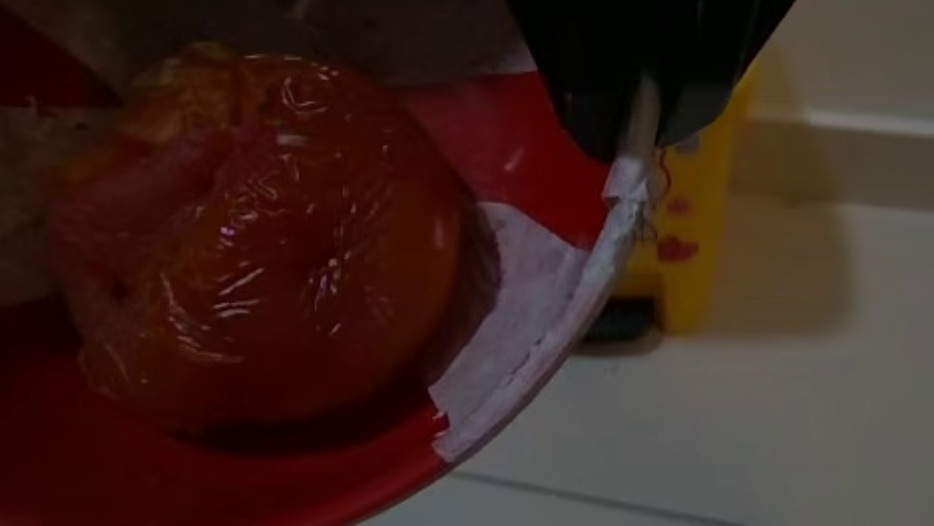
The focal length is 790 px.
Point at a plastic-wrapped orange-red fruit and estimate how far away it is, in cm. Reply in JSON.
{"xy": [257, 240], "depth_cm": 12.6}
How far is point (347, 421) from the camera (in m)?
0.136
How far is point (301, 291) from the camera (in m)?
0.128
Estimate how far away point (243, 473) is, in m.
0.126
